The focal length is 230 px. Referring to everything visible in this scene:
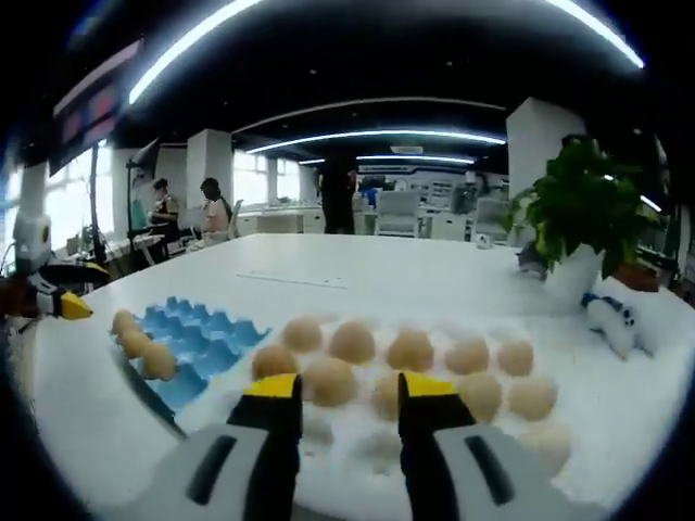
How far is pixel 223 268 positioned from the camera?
55.8 cm

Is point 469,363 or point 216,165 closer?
point 469,363

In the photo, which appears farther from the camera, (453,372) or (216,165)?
(216,165)

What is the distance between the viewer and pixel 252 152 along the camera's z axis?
5.041 metres

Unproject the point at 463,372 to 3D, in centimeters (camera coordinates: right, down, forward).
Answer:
(9.1, 8.5, 15.5)

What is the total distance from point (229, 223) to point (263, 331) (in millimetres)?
2288

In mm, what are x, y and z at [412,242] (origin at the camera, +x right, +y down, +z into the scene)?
(246, -103, 887)

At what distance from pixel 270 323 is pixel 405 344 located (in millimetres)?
198

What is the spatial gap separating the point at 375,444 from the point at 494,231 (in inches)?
103.49

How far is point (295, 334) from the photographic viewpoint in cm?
20.3

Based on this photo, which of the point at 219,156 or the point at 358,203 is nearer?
the point at 358,203

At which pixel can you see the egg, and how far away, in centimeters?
(328, 381), 14.5 centimeters

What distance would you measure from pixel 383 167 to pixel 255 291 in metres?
6.299

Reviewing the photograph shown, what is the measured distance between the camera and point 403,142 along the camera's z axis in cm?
531.3

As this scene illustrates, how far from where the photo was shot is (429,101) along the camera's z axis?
9.174 feet

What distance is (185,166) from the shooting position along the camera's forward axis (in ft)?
11.758

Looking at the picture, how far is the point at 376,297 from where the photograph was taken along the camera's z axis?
0.386 m

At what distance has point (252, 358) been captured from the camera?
180 millimetres

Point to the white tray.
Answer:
[608, 434]
